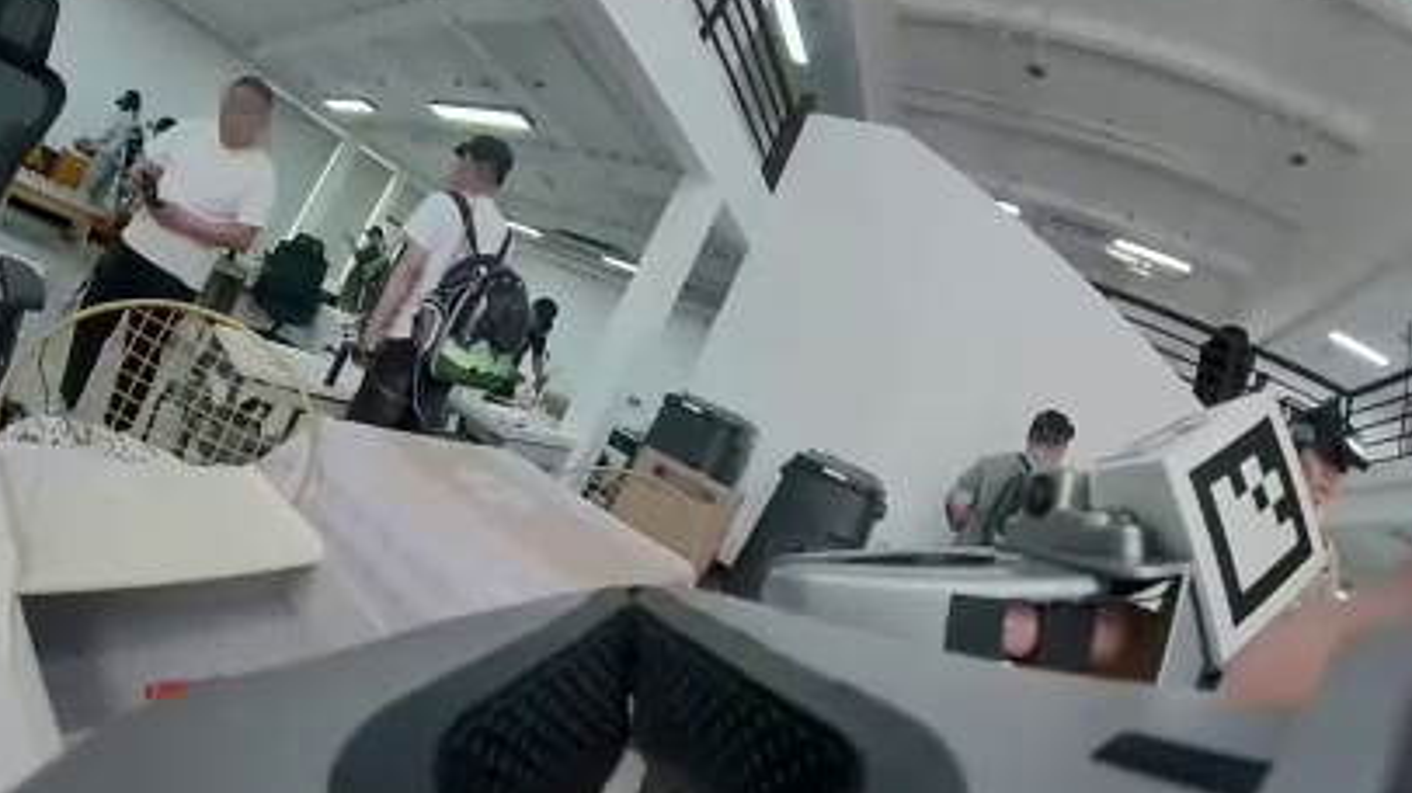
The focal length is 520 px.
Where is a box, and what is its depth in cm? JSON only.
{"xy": [669, 502], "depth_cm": 275.2}
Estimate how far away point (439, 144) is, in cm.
522.0
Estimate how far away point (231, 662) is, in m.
0.299
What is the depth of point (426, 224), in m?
1.715
